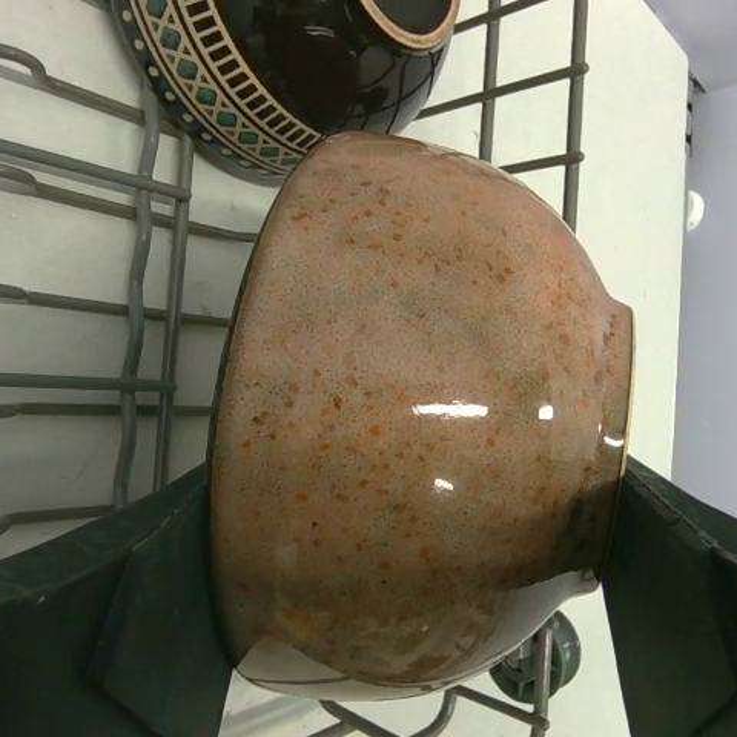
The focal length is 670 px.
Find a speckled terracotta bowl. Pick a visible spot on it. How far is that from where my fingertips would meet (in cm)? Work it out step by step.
Where the fingertips would meet: pixel (424, 449), depth ≈ 14.9 cm
Speckled terracotta bowl: pixel (426, 395), depth ≈ 9.9 cm
Forward = object depth - fingertip depth = 9.9 - 14.9 = -5.0 cm
Right of the fingertips ≈ 0.1 cm
Down from the fingertips ≈ -1.4 cm
Distance = sqrt(forward^2 + right^2 + down^2) = sqrt((-5.0)^2 + 0.1^2 + (-1.4)^2) = 5.2 cm
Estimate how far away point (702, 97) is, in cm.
61.4
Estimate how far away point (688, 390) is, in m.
0.597
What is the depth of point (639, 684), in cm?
10.9
